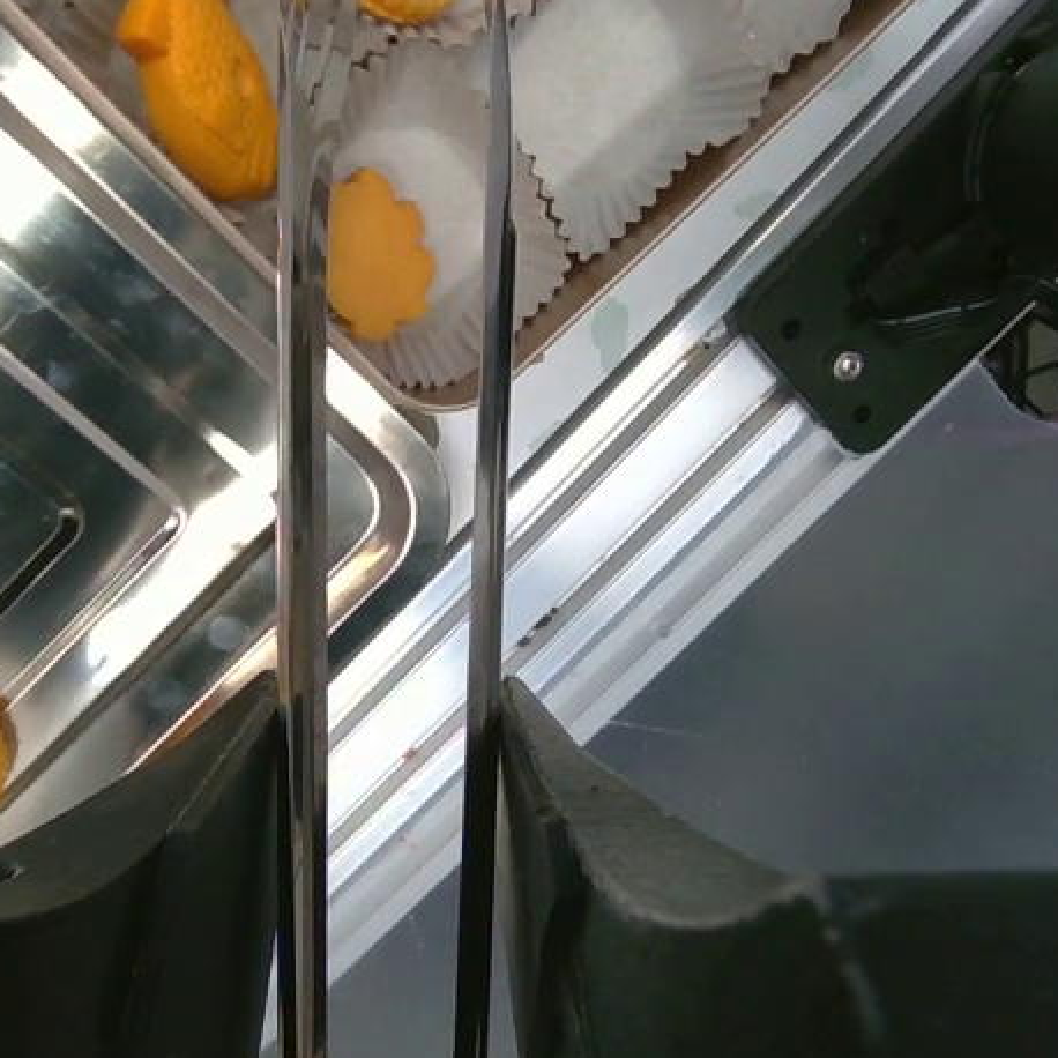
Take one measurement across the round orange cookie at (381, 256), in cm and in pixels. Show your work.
Real size ~ 4.3 cm
Edge pixels: (381, 174), (381, 340)
Size in pixels = 340 - 174 = 166 px
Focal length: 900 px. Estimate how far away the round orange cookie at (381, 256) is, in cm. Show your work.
Distance = focal length * real size / size in pixels = 900 * 4.3 / 166 = 23.3 cm
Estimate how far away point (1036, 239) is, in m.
0.247
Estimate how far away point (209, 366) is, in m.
0.255
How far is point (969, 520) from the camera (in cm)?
31.7
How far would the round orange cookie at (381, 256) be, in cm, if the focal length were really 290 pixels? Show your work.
Distance = focal length * real size / size in pixels = 290 * 4.3 / 166 = 7.5 cm
